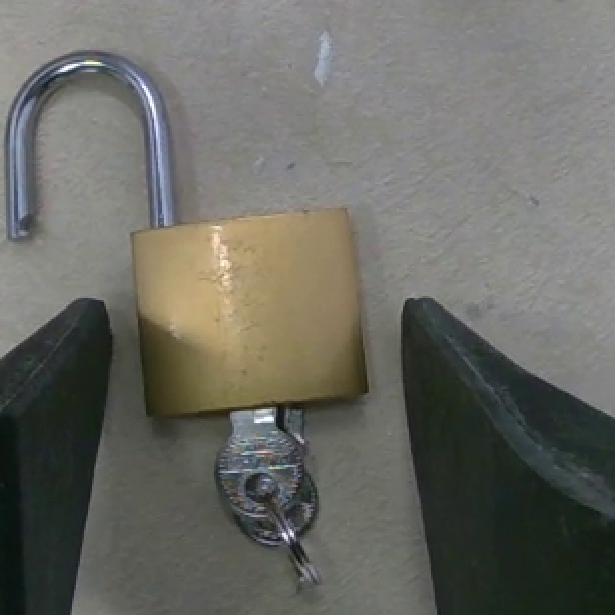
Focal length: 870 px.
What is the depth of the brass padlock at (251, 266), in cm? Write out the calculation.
Actual size: about 3.8 cm
Endpoints: (142, 354), (322, 210)
Size in the image = sqrt((322 - 142)^2 + (354 - 210)^2) = 231 px
Distance = focal length * actual size / size in the image = 870 * 3.8 / 231 = 14.3 cm
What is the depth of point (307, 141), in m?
0.158
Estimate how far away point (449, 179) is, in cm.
15.7
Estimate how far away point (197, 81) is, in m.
0.160
